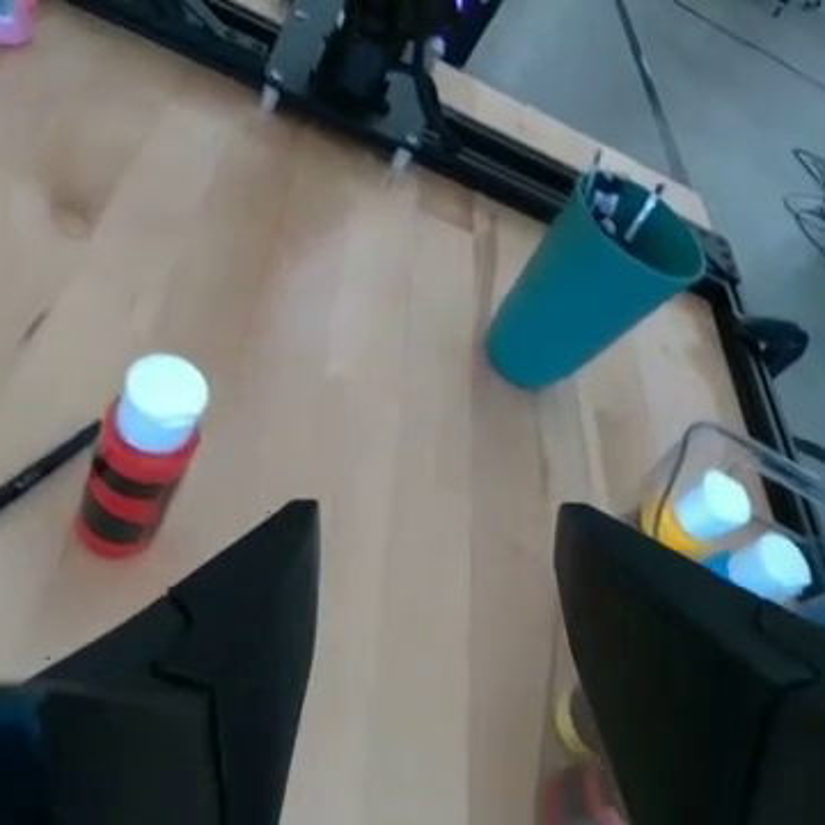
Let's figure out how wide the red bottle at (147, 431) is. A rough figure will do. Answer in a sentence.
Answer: A gripper closing on the red bottle at (147, 431) needs an opening of about 3 cm.
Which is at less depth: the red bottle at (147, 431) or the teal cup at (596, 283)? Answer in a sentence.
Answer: Out of the red bottle at (147, 431) and the teal cup at (596, 283), closest to the camera is the red bottle.
